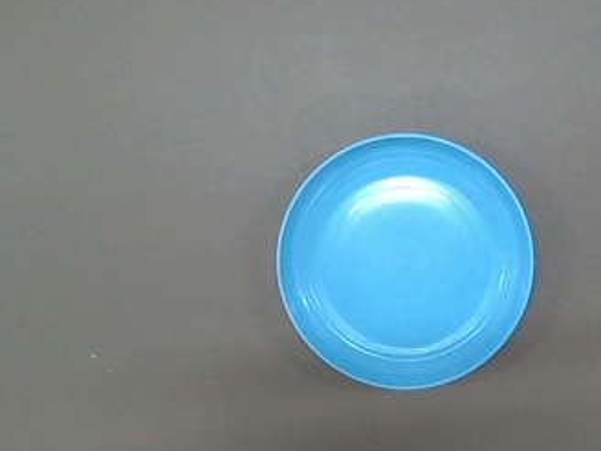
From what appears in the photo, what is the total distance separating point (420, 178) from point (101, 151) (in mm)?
255

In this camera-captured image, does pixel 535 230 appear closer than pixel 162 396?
Yes

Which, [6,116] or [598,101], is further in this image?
[6,116]

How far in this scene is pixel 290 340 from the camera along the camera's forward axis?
22.89 inches

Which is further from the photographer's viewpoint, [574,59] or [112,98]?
[112,98]

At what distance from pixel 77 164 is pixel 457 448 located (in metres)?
0.38

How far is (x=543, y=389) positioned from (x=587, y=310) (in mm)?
74

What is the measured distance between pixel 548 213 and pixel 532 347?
0.358 feet

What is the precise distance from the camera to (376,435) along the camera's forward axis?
1.884ft

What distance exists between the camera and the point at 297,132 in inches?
22.57

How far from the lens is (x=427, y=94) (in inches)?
21.92

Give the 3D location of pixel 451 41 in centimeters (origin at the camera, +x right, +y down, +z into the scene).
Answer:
(11.9, -14.4, 55.2)

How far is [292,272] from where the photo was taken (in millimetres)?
559

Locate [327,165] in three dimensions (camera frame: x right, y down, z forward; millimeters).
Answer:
(22, -45, 547)

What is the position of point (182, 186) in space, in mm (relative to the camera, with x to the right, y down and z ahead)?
(-92, -31, 588)

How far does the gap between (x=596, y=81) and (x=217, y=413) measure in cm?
40.6

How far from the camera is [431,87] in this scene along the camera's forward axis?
1.825 feet

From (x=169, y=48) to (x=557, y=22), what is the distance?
0.30 m

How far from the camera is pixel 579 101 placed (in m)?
0.54

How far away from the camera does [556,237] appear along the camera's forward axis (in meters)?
0.55

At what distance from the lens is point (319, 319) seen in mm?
562
